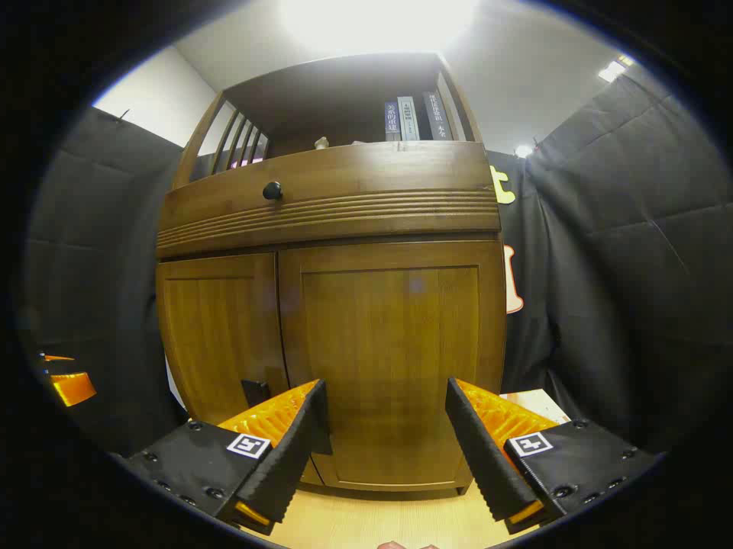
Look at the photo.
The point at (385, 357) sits 27.5 cm from the camera.
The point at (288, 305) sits 29.4 cm from the camera.
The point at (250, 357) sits 30.2 cm from the camera.
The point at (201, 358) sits 32.0 cm from the camera.
